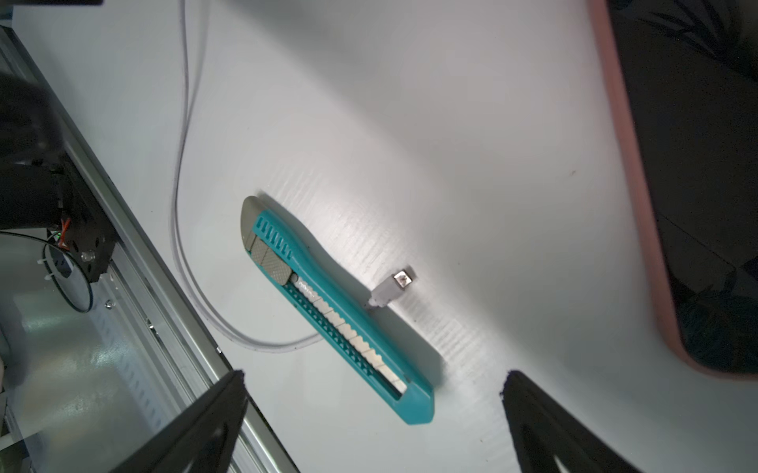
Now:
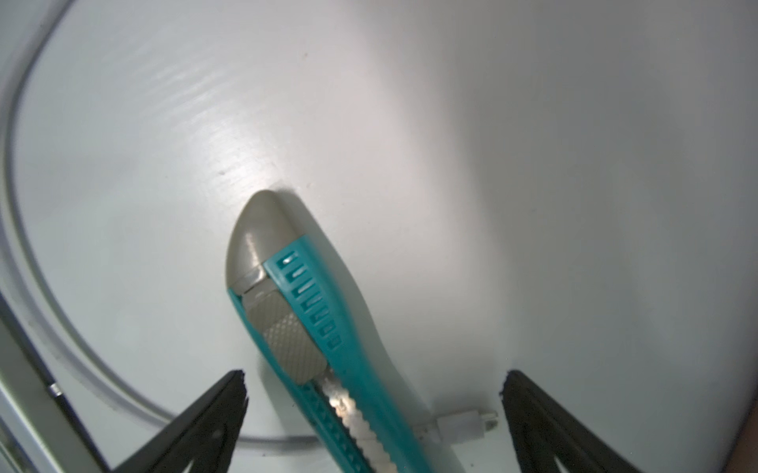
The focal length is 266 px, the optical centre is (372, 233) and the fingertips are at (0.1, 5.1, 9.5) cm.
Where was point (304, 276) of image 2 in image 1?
[269, 227]
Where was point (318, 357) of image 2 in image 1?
[286, 268]
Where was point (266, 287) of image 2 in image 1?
[257, 241]
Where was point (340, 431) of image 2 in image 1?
[312, 309]
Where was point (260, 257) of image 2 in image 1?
[250, 227]
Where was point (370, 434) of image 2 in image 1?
[329, 308]
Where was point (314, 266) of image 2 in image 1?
[273, 220]
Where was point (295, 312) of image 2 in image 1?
[270, 247]
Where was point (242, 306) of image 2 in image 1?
[251, 254]
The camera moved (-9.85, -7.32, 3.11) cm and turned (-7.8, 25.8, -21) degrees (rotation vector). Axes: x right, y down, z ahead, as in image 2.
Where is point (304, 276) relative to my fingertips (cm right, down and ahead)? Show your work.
Match in image 1: (269, 227)
Lens distortion: small
With the camera's turn undone = (269, 227) rotated by (7.8, -25.8, 21) degrees = (107, 103)
Shift in x = 107 - 304 = -197 px
Pixels from centre = 107 - 372 = -265 px
Depth = (focal length * move right - pixels from centre * move ahead) / shift = (266 * (-9.85) - (-265) * 3.11) / (-197) = (-2620.1 - (-824.15)) / (-197) = -1795.95 / (-197) = 9.1 cm
Right of the camera = (x - centre x) * depth / focal length = (304 - 372) * 9.1 / 266 = -2.3 cm
Down from the camera = (y - centre y) * depth / focal length = (276 - 233) * 9.1 / 266 = 1.5 cm
Offset = (right, down, depth) - fingertips = (-2.3, 1.5, 9.1) - (0.1, 5.1, 9.5) = (-2.4, -3.6, -0.4) cm
Would the fingertips close on that exact spot? no
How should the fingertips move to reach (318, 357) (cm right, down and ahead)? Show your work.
Match in image 1: (286, 268)
Lens distortion: small
With the camera's turn undone = (286, 268) rotated by (7.8, -25.8, 21) degrees = (118, 167)
Shift in x = 118 - 318 = -200 px
Pixels from centre = 118 - 372 = -254 px
Depth = (focal length * move right - pixels from centre * move ahead) / shift = (266 * (-9.85) - (-254) * 3.11) / (-200) = (-2620.1 - (-789.94)) / (-200) = -1830.16 / (-200) = 9.2 cm
Right of the camera ~ -1.9 cm
Down from the camera ~ 4.0 cm
Offset = (right, down, depth) - fingertips = (-1.9, 4.0, 9.2) - (0.1, 5.1, 9.5) = (-2.0, -1.1, -0.3) cm
Would the fingertips close on that exact spot? maybe
